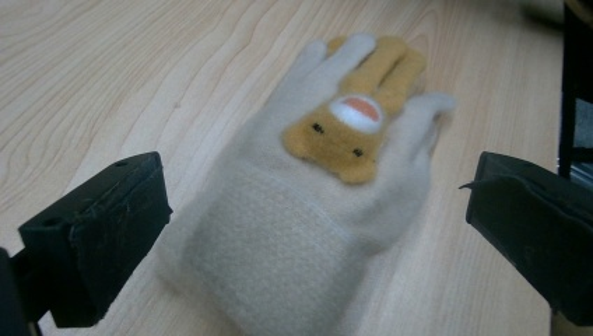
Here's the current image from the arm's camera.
Find the distance between the glove at 329,174 and the camera. No need to be exact. Reply in plain English.
Maybe 0.12 m.
Depth of the spot at pixel 62,164 from the viewer? No need to be exact. Reply in plain English.
About 0.15 m from the camera.
Does the gap between the lens and the spot at pixel 293,304 exceed 0.07 m?
Yep.
